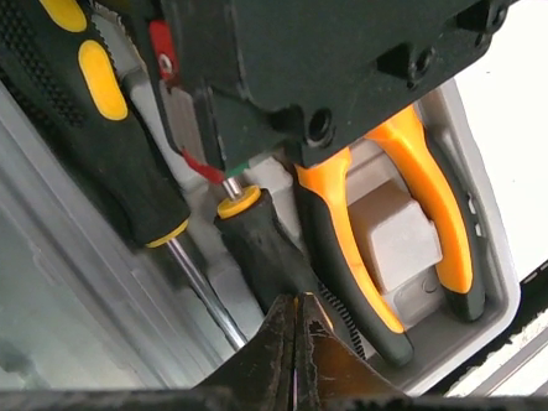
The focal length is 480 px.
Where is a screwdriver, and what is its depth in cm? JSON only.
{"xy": [10, 0], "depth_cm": 10.7}
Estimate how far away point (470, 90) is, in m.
0.183
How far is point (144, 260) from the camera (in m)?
0.143
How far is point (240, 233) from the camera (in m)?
0.138
